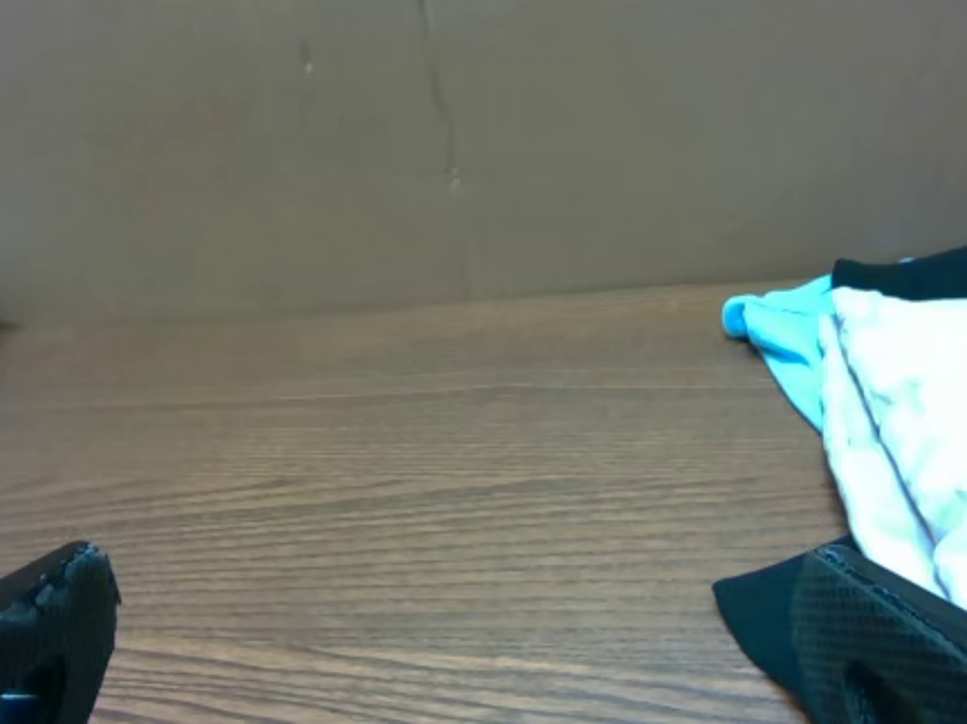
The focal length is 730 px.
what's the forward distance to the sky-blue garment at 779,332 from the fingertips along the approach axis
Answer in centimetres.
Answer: Around 35.8 centimetres
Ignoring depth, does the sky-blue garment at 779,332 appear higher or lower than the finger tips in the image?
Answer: Higher
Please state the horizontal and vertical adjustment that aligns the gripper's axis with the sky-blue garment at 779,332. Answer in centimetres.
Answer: Right by 21.1 centimetres, down by 13.5 centimetres
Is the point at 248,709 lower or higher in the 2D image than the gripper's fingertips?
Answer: Lower
